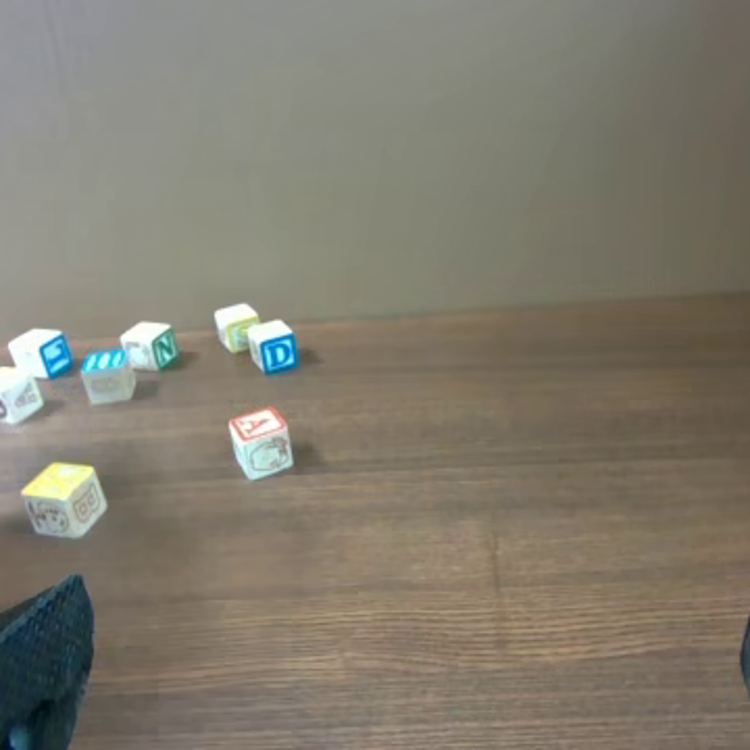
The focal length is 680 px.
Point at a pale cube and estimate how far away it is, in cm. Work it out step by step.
Location: (61, 496)
Edges: (50, 465), (78, 537)
Size in pixels = √((78 − 50)² + (537 − 465)²) = 77 px
True size ≈ 4.5 cm
Distance = focal length × true size / size in pixels = 680 × 4.5 / 77 = 39.7 cm
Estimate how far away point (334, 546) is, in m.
0.37
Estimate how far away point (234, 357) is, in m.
0.57
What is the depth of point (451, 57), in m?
0.53
